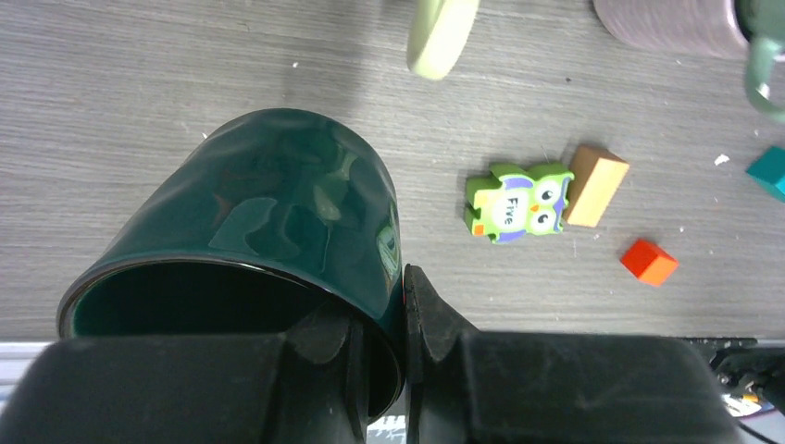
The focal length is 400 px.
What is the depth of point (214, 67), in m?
0.219
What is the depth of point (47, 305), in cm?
28.4
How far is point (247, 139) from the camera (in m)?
0.119
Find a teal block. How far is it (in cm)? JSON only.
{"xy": [766, 168], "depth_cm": 29.7}
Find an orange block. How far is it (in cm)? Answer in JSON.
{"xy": [647, 261], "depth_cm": 31.9}
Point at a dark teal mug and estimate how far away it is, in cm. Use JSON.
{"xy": [263, 235], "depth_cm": 8.9}
